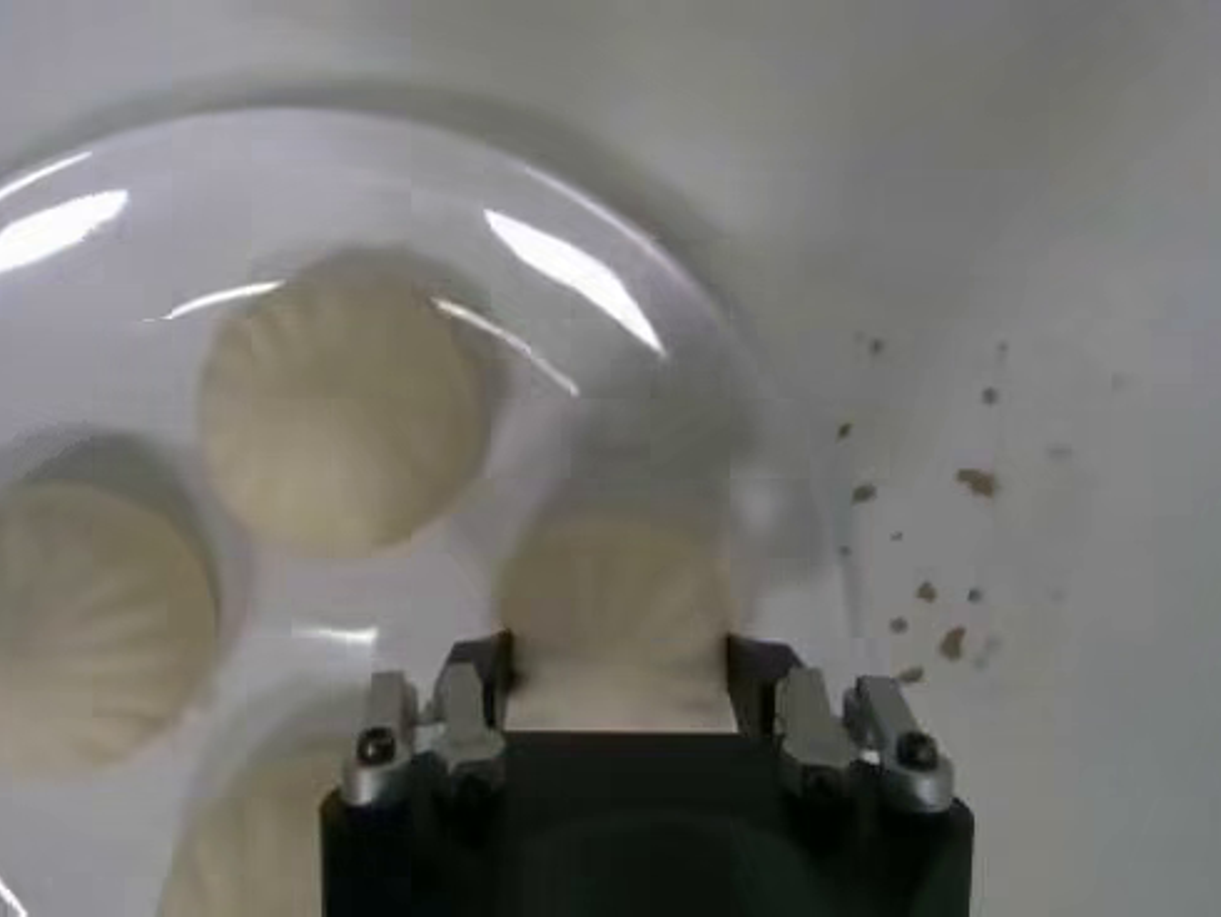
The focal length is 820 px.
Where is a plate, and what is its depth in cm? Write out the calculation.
Position in the image: (13, 345)
Edges: (116, 134), (320, 733)
Apparent size = sqrt((320 - 116)^2 + (733 - 134)^2) = 633 px
True size ≈ 18.3 cm
Distance from the camera = focal length * true size / apparent size = 820 * 18.3 / 633 = 23.7 cm
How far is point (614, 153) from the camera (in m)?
0.26
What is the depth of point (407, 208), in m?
0.24
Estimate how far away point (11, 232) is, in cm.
22.5
